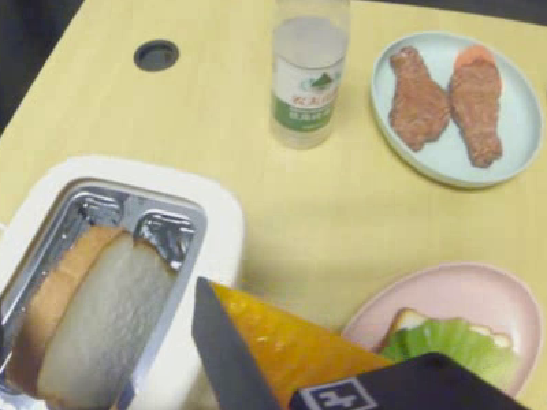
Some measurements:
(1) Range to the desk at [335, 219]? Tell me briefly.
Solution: Maybe 43.5 cm.
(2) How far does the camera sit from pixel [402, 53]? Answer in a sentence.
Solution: I'd say 50.2 cm.
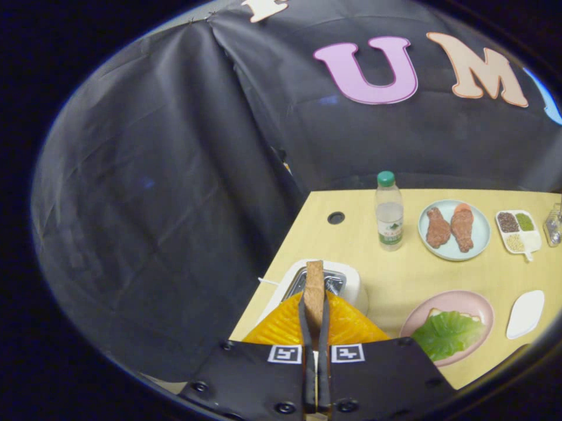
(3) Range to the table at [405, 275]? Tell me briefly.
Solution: Maybe 35.9 cm.
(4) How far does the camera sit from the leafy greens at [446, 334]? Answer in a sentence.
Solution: I'd say 17.1 cm.
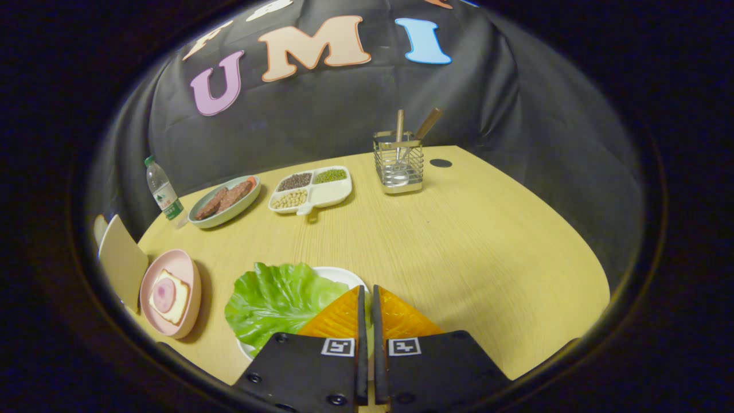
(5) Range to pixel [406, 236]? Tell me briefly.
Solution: Maybe 25.8 cm.
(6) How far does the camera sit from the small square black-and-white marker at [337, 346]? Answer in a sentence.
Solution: I'd say 6.3 cm.
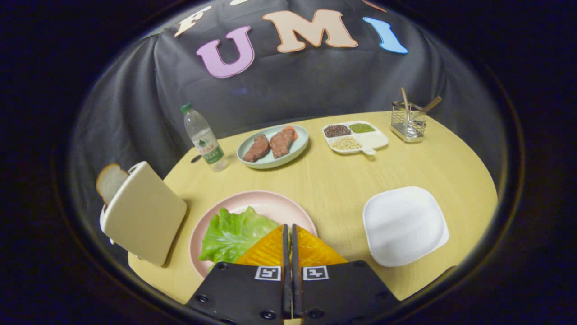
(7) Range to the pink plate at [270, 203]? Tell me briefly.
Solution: Maybe 25.4 cm.
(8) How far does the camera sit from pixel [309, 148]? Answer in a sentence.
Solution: I'd say 40.1 cm.
